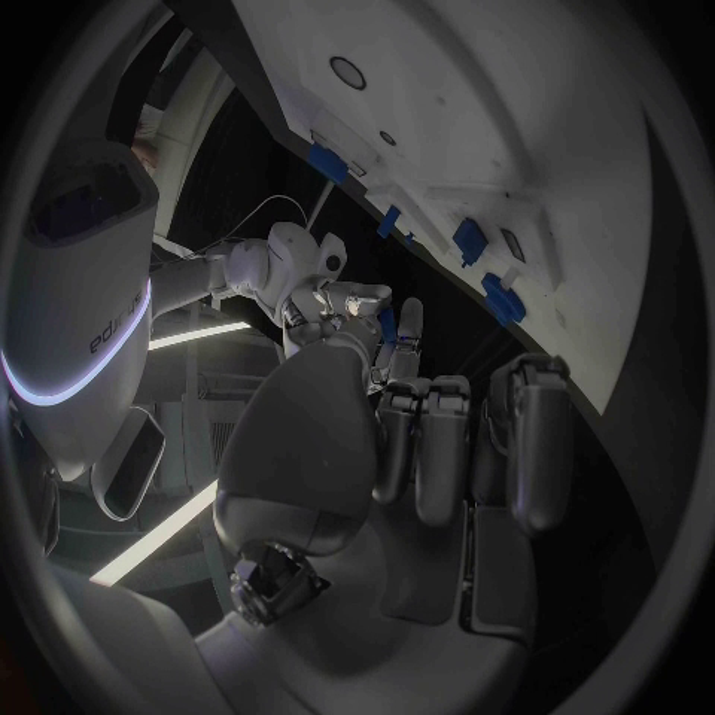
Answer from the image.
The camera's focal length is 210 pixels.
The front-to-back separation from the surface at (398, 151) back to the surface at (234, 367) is 88.3 inches.
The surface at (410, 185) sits 6.9 inches from the camera.
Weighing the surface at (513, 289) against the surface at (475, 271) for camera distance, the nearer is the surface at (513, 289).
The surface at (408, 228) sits 11.2 inches from the camera.
